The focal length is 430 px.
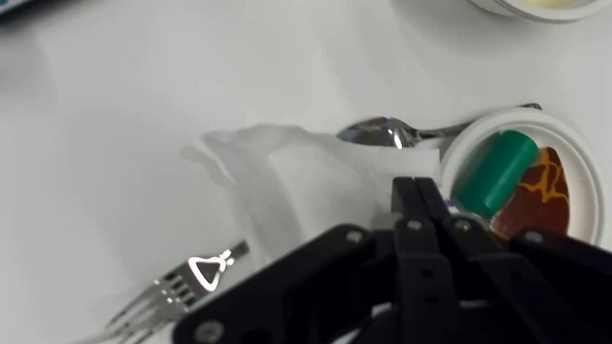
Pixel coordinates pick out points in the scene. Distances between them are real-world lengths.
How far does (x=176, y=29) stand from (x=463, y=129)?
21.4cm

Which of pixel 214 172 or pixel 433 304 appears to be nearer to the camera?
pixel 433 304

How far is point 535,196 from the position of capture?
1.023ft

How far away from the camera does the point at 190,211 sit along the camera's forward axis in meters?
0.280

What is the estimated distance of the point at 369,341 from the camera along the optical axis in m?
0.087

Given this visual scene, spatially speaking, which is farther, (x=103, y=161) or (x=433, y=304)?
(x=103, y=161)

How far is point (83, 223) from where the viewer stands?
26.9cm

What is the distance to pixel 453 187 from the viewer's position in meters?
0.304

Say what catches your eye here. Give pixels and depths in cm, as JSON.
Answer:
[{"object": "white napkin", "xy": [312, 181], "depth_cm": 18.0}]

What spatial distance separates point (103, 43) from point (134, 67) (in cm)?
2.3

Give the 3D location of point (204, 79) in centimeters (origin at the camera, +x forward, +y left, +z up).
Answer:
(28.5, 6.6, 6.1)

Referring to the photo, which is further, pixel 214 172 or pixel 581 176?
pixel 581 176

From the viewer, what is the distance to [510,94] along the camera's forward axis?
0.326 m

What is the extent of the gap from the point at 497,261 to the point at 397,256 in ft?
0.077

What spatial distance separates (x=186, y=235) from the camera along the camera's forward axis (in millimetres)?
279

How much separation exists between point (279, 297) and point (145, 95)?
0.219 metres

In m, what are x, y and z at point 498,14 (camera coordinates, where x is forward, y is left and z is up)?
(0.327, -0.152, 0.124)

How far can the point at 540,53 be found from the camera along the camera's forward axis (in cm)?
33.2
